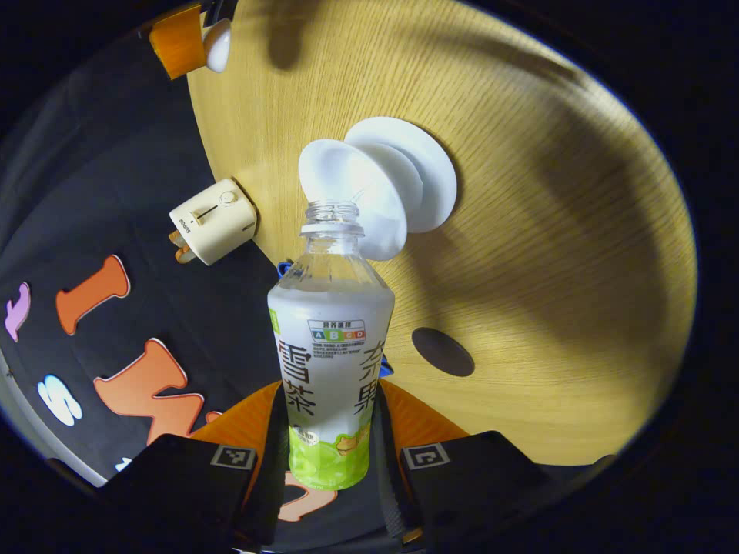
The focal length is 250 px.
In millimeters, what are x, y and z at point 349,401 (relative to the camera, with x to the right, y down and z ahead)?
(-7, 65, 100)

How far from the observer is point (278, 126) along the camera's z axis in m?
0.214

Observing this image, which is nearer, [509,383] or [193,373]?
[509,383]

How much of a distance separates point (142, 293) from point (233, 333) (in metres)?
0.278

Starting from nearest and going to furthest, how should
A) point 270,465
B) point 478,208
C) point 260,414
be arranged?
point 270,465 < point 260,414 < point 478,208

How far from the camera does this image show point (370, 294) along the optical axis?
0.315ft

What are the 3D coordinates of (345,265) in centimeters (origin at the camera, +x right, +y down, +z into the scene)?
(-1.0, -0.5, 10.3)

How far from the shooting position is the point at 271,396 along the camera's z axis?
0.347 ft

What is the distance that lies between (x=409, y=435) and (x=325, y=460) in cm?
6.0

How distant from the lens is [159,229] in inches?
18.37

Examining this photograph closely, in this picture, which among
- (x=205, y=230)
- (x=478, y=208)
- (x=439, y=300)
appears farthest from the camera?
(x=205, y=230)

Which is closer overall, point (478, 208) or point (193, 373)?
point (478, 208)

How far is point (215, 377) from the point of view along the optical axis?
0.470 metres

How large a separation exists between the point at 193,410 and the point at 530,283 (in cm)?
70.1

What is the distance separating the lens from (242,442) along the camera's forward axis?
6.6cm

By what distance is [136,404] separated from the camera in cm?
33.4

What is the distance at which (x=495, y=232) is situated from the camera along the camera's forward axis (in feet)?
0.457

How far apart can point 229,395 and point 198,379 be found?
8.9cm

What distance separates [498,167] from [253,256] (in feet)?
2.129

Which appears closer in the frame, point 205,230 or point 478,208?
point 478,208

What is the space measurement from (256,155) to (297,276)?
1.044 ft

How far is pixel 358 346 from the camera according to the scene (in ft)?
0.315

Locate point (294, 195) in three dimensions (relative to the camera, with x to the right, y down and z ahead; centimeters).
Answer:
(-10.1, -13.1, 31.6)
